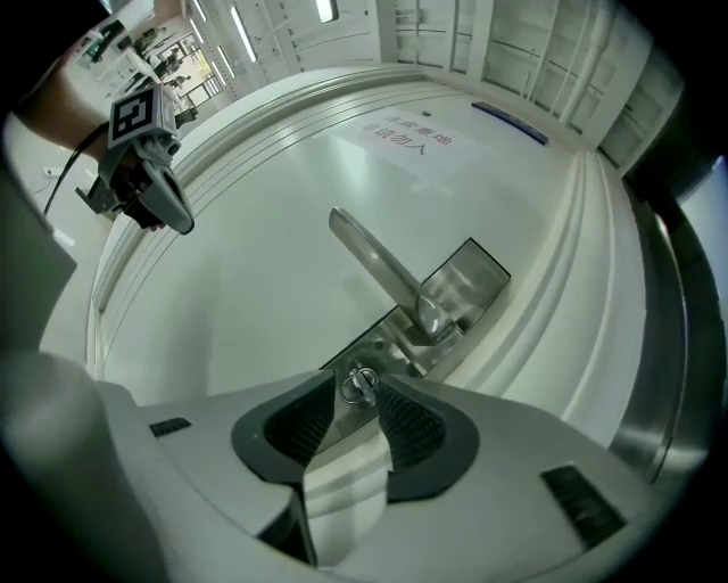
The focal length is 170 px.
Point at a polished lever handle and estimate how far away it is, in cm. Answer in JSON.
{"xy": [398, 282], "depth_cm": 11.5}
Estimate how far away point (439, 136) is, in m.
0.285
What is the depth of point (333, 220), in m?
0.137
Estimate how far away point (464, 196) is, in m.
0.221
